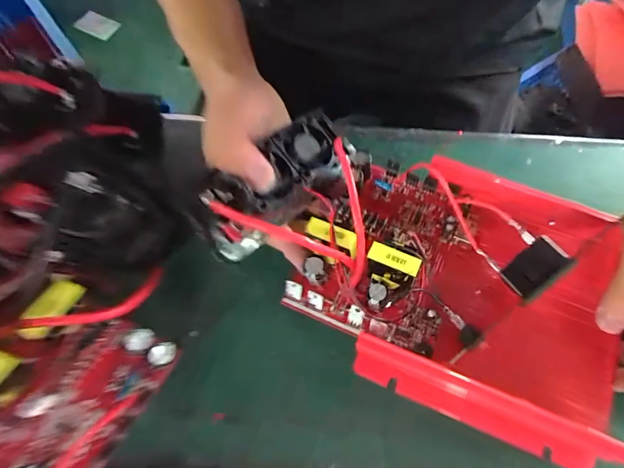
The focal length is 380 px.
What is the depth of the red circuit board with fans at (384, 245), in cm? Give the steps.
Edge pixels: (219, 173), (504, 318)
True size ~ 22.0 cm
Apparent size = sqrt((504 - 219)**2 + (318 - 173)**2) = 320 px
Distance from the camera = focal length * true size / apparent size = 380 * 22.0 / 320 = 26.1 cm
